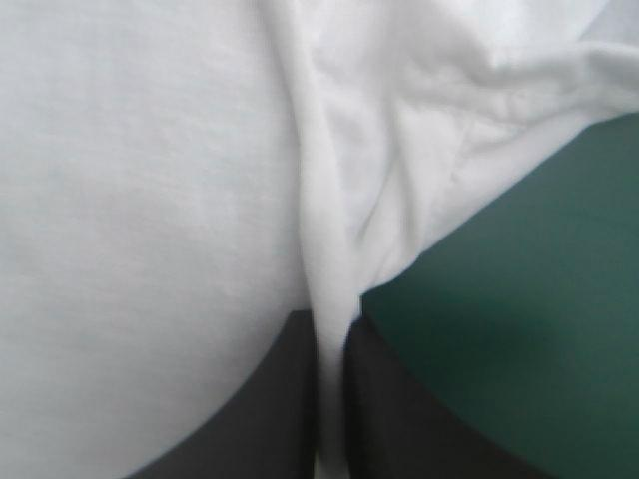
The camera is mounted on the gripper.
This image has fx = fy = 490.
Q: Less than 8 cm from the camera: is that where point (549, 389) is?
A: no
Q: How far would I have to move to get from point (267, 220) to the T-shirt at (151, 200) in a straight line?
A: ~0.027 m
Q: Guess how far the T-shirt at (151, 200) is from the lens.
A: ~0.112 m
